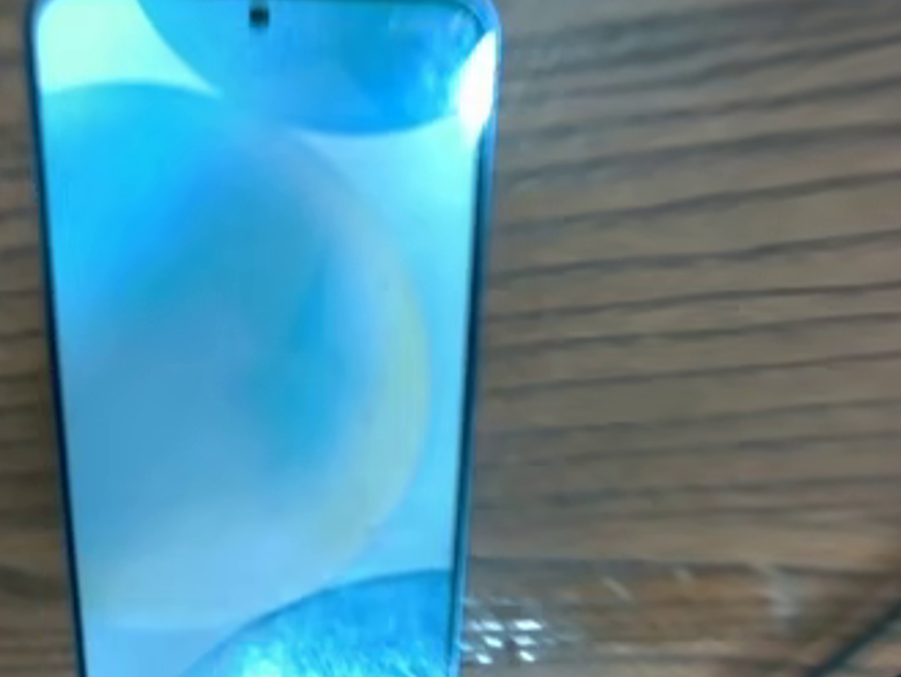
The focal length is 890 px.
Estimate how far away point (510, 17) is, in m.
0.149
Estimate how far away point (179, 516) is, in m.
0.167
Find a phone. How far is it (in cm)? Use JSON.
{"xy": [264, 113], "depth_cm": 14.4}
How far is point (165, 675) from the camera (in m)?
0.177
